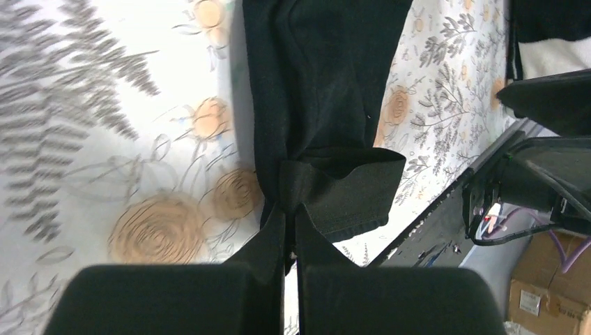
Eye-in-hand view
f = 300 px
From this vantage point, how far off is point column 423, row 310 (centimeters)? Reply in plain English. It's 3.2 centimetres away.
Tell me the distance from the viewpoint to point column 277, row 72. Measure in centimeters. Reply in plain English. 14.0 centimetres, roughly.
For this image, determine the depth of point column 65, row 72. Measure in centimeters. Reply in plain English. About 9.8 centimetres.
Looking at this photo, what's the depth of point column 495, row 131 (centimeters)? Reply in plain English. 38.9 centimetres, roughly.
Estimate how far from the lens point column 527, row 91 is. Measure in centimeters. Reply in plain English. Approximately 17.3 centimetres.
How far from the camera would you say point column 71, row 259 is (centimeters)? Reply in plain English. Point column 71, row 259 sits about 10.9 centimetres away.
